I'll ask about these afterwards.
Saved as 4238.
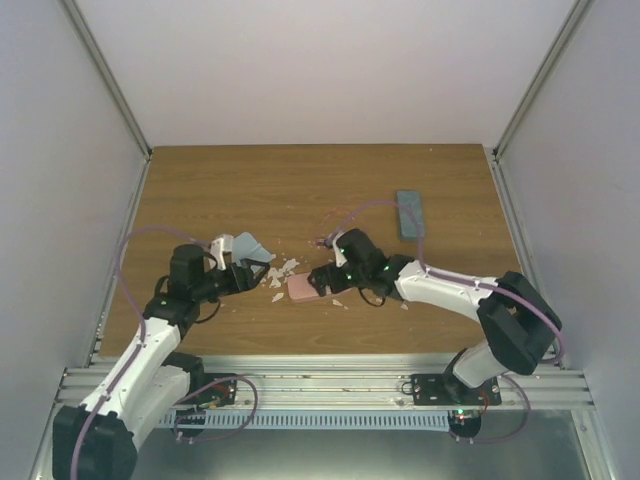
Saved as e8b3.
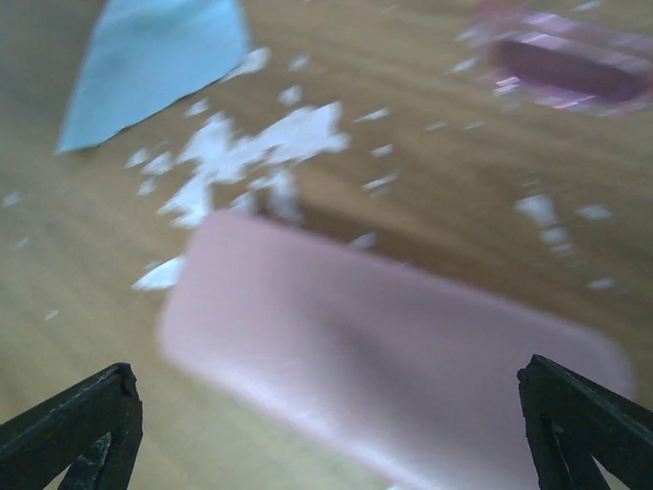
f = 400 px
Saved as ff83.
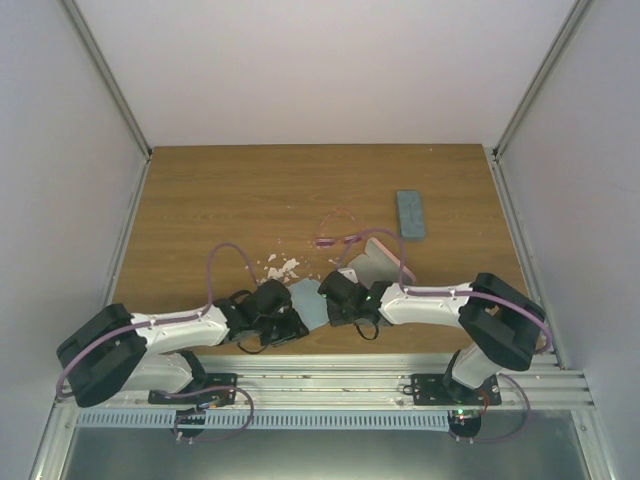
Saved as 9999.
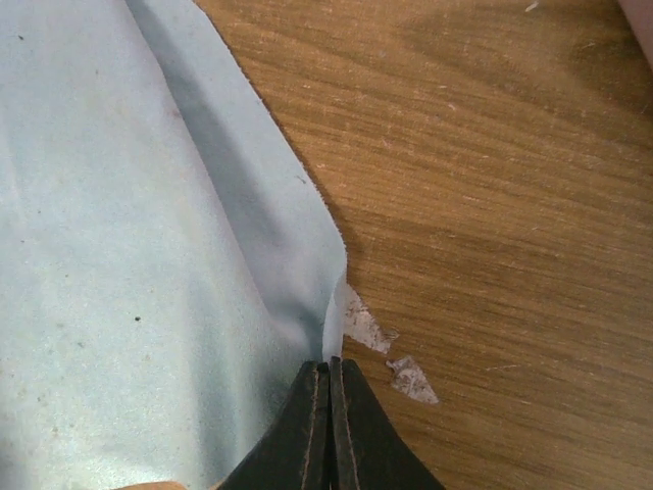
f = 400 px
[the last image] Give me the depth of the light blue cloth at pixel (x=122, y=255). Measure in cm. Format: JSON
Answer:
{"answer_cm": 10.3}
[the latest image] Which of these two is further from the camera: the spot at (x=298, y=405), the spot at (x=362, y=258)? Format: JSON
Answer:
{"answer": "spot at (x=362, y=258)"}
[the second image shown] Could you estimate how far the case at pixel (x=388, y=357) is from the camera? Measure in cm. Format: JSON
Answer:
{"answer_cm": 14.0}
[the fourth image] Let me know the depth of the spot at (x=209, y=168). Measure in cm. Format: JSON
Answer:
{"answer_cm": 9.9}
